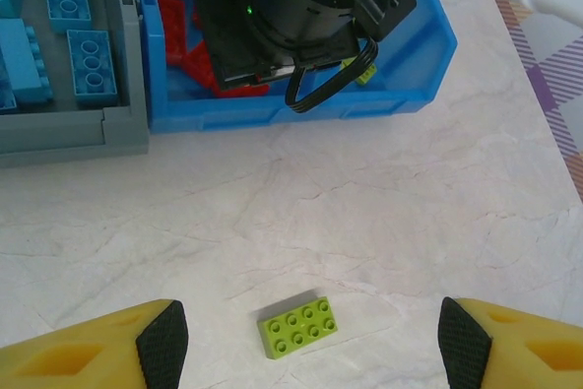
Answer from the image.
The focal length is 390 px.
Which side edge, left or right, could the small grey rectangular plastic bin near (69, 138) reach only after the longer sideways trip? Right.
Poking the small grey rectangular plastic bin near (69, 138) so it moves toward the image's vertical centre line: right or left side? Left.
